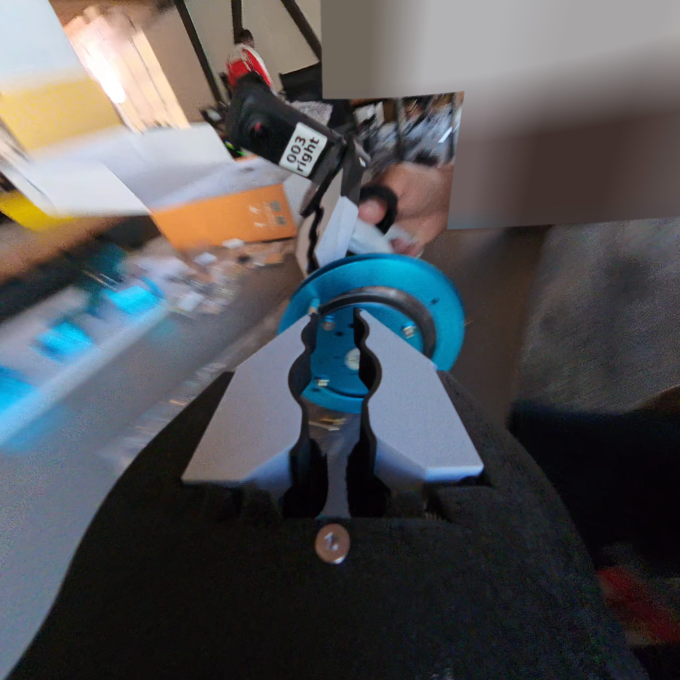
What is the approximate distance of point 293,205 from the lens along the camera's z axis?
48.3 cm

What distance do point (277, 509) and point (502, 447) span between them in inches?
2.14

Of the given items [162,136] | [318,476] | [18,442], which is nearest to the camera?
[318,476]

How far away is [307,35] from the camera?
16.074 ft

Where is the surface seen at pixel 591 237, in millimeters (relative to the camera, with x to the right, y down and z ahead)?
(1348, -549, 1560)

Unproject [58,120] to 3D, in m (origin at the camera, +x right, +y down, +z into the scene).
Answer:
(-0.925, -0.721, 0.954)

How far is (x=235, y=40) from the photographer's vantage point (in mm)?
4766

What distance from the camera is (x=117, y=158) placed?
2.511 ft

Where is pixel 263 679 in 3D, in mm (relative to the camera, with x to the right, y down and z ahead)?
(-10, 43, 37)

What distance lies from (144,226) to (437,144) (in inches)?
79.43

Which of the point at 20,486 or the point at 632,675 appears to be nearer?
the point at 632,675

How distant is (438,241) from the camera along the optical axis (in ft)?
1.28

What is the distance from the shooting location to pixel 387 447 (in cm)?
7.0

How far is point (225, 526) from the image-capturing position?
0.172ft

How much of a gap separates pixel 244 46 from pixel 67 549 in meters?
5.24

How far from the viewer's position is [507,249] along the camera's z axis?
34.2 centimetres

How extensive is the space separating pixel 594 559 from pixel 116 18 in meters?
7.93

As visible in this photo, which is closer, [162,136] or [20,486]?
[20,486]

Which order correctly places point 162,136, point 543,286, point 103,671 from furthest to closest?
point 543,286, point 162,136, point 103,671

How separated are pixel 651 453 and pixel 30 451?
62.3 centimetres

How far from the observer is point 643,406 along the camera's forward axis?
441 mm

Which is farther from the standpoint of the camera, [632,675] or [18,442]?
[18,442]

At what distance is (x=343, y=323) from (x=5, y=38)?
1414mm
